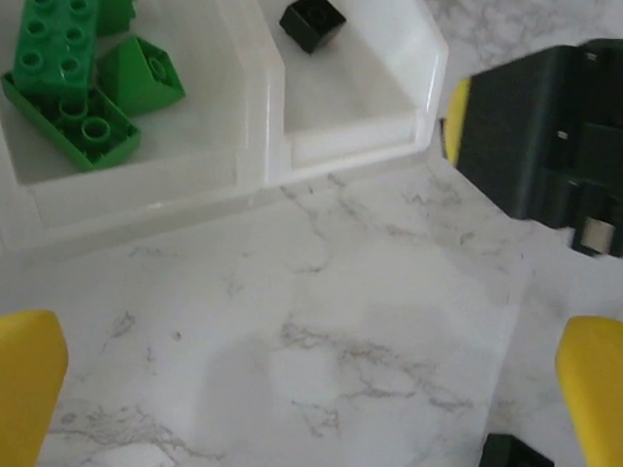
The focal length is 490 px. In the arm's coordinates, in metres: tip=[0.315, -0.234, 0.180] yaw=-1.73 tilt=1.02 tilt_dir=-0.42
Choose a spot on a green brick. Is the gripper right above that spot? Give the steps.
Green brick: at (54, 55)
Where the gripper would land: (174, 386)
Error right in the image ≈ -0.082 m
Error up in the image ≈ 0.137 m
Image right, in the arm's axes = (cos(yaw), sin(yaw)) = (cos(-1.73), sin(-1.73)) = (-0.159, -0.987)
Image up, in the arm's axes = (-sin(yaw), cos(yaw)) = (0.987, -0.159)
Move = error right * image right + error up * image up = -0.082 * (-0.159, -0.987) + 0.137 * (0.987, -0.159) = (0.148, 0.059) m
Goal = tip + move = (0.315, -0.234) + (0.148, 0.059) = (0.463, -0.175) m
Distance to move = sqrt(0.148^2 + 0.059^2) = 0.159 m
Lined up (within 0.02 m)? 0.159 >= 0.02, so no
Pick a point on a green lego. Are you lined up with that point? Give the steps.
Green lego: at (138, 75)
Where the gripper would land: (174, 386)
Error right in the image ≈ -0.044 m
Error up in the image ≈ 0.149 m
Image right, in the arm's axes = (cos(yaw), sin(yaw)) = (cos(-1.73), sin(-1.73)) = (-0.159, -0.987)
Image up, in the arm's axes = (-sin(yaw), cos(yaw)) = (0.987, -0.159)
Move = error right * image right + error up * image up = -0.044 * (-0.159, -0.987) + 0.149 * (0.987, -0.159) = (0.154, 0.020) m
Goal = tip + move = (0.315, -0.234) + (0.154, 0.020) = (0.469, -0.214) m
Distance to move = sqrt(0.154^2 + 0.020^2) = 0.155 m
Lined up (within 0.02 m)? 0.155 >= 0.02, so no
